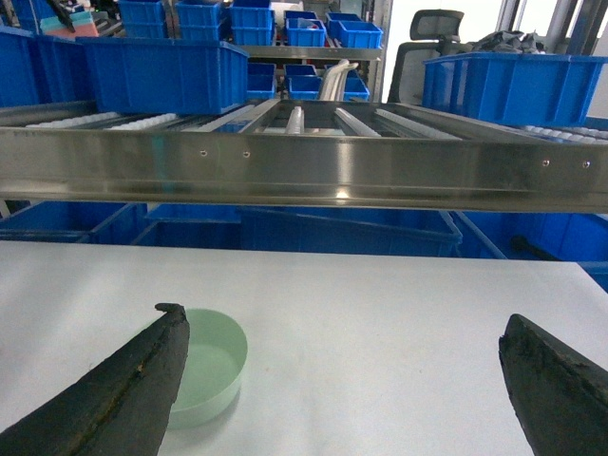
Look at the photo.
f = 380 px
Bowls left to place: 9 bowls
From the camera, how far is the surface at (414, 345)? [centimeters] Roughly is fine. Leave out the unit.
44

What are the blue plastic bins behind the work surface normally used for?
They are normally used for storing and sorting items.

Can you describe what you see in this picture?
A pale green bowl sits on a white surface between two dark gripper fingers, with a metal shelf and blue plastic bins behind it.

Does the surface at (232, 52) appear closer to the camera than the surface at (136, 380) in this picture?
no

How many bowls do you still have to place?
9 bowls

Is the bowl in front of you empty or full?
The bowl looks empty.

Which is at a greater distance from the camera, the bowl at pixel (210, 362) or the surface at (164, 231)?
surface at (164, 231)

